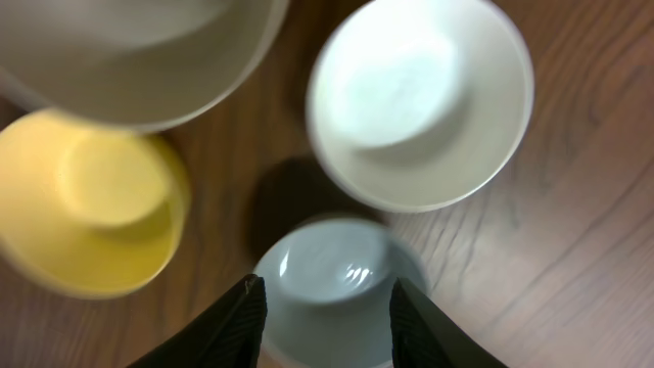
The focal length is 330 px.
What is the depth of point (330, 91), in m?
0.20
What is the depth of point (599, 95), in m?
0.22
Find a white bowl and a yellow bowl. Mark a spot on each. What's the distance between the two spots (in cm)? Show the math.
White bowl: pixel (421, 95), depth ≈ 22.2 cm
Yellow bowl: pixel (96, 195), depth ≈ 24.2 cm
Offset across the image ≈ 24.3 cm
Depth offset = 24.2 - 22.2 = 2.0 cm
Total distance = √(offset across the image² + depth offset²) = √(24.3² + 2.0²) = 24.4 cm
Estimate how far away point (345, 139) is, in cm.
22.6
